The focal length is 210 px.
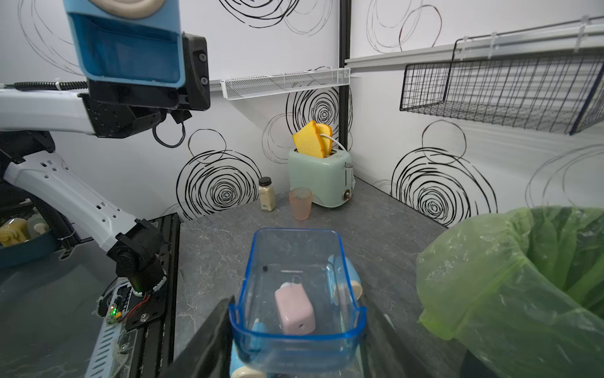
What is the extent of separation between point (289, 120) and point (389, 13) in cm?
43.9

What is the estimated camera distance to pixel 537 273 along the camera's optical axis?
0.565 ft

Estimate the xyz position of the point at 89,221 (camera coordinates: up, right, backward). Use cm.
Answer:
(-5.8, -38.8, -39.6)

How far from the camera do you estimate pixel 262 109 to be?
30.50 inches

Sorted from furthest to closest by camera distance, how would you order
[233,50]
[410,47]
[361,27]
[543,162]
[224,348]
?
1. [361,27]
2. [233,50]
3. [410,47]
4. [543,162]
5. [224,348]

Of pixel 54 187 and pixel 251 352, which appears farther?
pixel 54 187

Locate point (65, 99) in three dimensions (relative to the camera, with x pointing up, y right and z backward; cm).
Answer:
(11.9, -32.8, -30.1)

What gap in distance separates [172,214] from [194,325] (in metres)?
0.461

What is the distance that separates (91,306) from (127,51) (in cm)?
57.9

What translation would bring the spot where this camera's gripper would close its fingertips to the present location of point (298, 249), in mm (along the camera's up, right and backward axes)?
(15, 1, -38)

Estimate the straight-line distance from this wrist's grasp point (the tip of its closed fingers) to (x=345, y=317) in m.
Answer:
0.027

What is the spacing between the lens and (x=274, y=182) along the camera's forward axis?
0.904 metres

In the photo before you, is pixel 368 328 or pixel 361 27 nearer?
pixel 368 328

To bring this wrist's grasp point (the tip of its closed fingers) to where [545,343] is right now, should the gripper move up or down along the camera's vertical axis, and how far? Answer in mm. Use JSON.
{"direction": "down", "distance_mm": 60}

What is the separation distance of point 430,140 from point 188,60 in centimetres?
64.7

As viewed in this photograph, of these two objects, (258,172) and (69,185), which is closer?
(69,185)

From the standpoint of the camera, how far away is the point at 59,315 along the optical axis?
0.454m

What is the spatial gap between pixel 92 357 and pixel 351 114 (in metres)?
0.976

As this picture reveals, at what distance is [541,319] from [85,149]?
932 mm

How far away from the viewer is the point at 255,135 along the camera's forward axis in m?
0.799

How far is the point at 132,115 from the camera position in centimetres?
29.9

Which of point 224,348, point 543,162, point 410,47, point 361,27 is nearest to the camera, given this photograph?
point 224,348

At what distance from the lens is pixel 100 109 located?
0.963 ft

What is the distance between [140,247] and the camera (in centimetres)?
42.5

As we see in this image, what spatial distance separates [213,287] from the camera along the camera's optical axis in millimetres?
490

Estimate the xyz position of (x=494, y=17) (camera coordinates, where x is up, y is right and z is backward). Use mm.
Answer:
(324, 405, -429)

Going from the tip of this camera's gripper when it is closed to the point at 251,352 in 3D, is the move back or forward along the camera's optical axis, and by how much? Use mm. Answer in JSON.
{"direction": "back", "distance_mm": 18}
